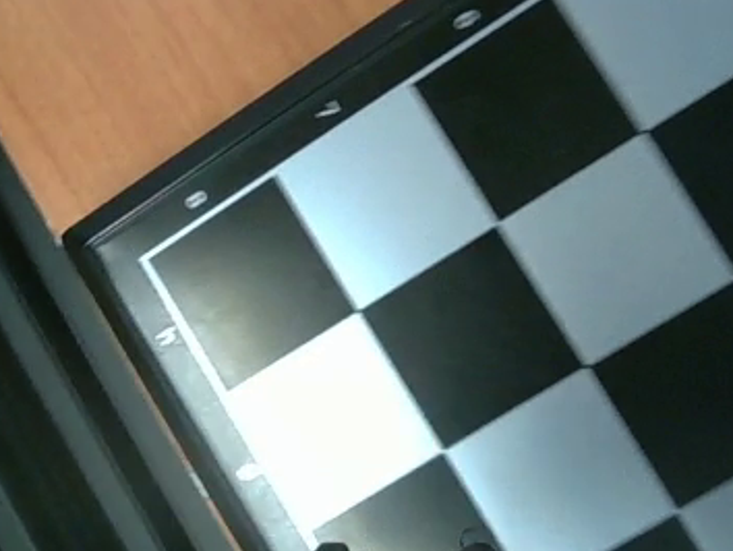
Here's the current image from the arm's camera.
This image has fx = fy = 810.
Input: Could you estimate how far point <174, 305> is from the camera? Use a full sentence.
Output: From the lens, point <174, 305> is about 16.4 cm away.
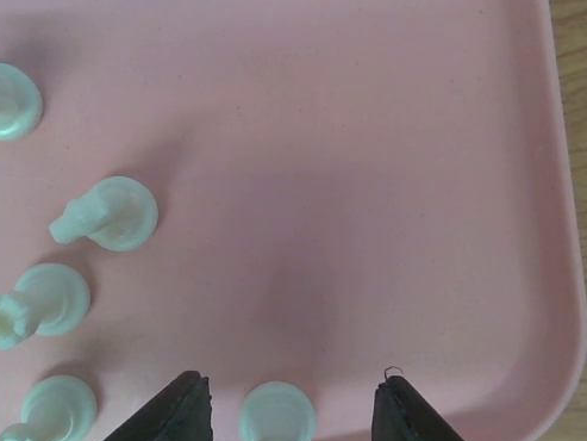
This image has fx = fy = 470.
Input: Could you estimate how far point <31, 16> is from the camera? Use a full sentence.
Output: From the lens, point <31, 16> is about 11.5 cm away.
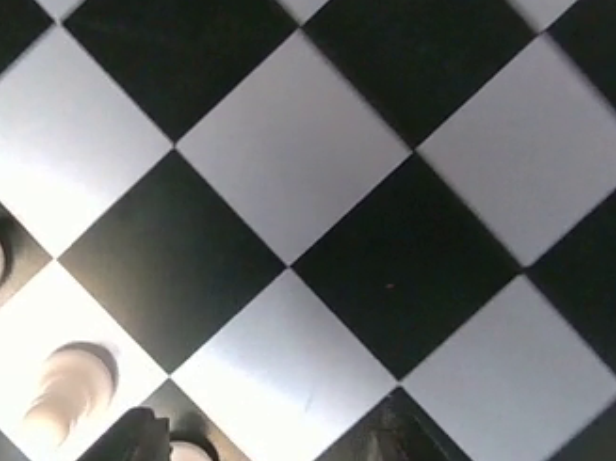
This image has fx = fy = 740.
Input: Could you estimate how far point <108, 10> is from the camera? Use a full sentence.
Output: From the lens, point <108, 10> is about 13.3 cm away.
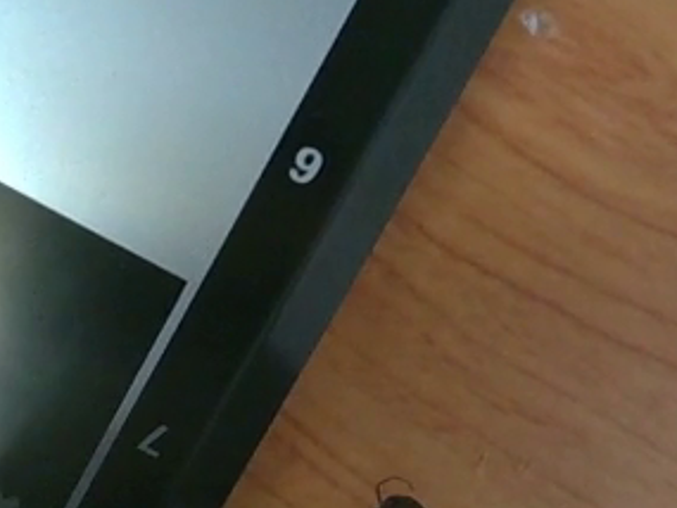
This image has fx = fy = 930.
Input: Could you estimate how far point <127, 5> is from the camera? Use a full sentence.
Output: From the lens, point <127, 5> is about 8.6 cm away.
